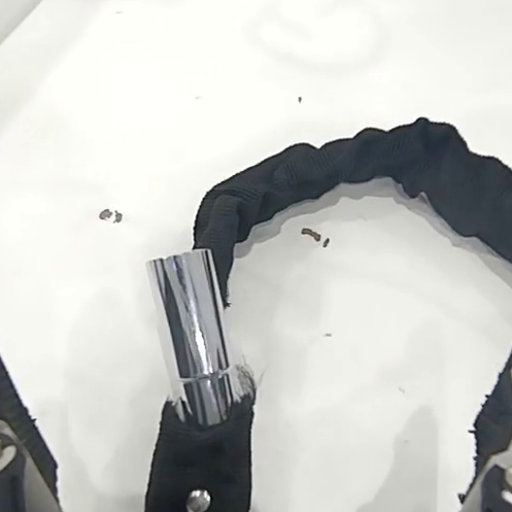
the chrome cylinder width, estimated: 1.8 centimetres.
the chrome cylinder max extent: 4.8 centimetres.
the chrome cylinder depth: 13.4 centimetres.
